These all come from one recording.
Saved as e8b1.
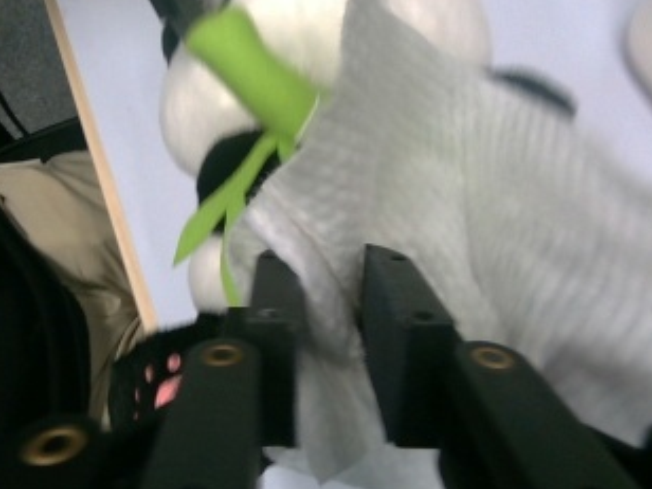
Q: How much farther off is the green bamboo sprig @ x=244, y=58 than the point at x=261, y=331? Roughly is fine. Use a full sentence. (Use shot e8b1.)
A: Measured from the camera, the green bamboo sprig @ x=244, y=58 sits behind the point at x=261, y=331 by 8 centimetres.
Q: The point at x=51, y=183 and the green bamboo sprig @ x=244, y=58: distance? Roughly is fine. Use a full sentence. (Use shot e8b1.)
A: The distance of the point at x=51, y=183 from the green bamboo sprig @ x=244, y=58 is about 27 centimetres.
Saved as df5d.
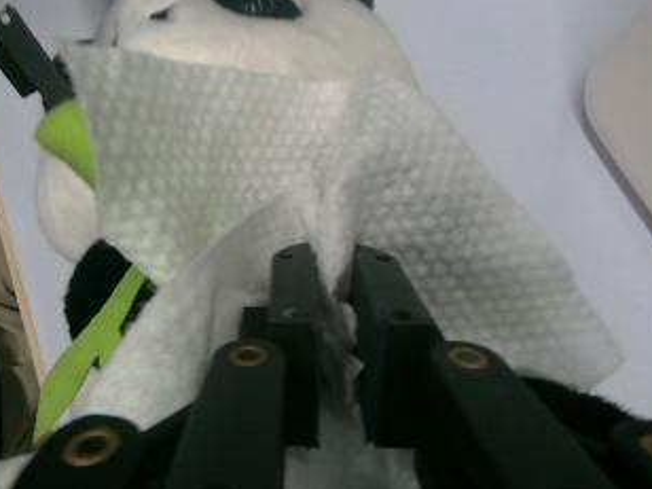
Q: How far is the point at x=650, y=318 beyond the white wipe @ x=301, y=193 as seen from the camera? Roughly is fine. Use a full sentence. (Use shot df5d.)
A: The range offset of the point at x=650, y=318 beyond the white wipe @ x=301, y=193 is 10 centimetres.
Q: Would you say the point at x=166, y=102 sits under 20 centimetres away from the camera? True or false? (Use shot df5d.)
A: True.
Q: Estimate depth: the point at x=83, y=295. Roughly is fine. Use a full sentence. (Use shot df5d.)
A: The z-distance from the camera to the point at x=83, y=295 is 10 centimetres.
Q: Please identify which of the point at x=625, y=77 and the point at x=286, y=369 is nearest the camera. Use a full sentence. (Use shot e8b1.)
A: The nearer to the camera, of the point at x=625, y=77 and the point at x=286, y=369, is the point at x=286, y=369.
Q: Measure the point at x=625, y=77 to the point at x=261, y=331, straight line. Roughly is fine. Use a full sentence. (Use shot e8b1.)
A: As the crow flies, the point at x=625, y=77 to the point at x=261, y=331 is 27 centimetres.
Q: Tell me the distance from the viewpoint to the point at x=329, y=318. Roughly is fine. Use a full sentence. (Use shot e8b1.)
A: The depth at the point at x=329, y=318 is 10 centimetres.
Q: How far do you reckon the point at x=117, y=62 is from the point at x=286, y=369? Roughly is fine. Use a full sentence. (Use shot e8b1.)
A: Going straight from the point at x=117, y=62 to the point at x=286, y=369 covers 26 centimetres.
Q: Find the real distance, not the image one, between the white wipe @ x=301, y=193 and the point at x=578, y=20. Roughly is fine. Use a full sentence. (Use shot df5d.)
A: The actual distance between the white wipe @ x=301, y=193 and the point at x=578, y=20 is close to 22 centimetres.
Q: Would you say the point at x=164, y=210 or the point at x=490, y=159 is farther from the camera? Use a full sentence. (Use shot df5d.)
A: For the point at x=164, y=210 versus the point at x=490, y=159, the deeper object is the point at x=490, y=159.
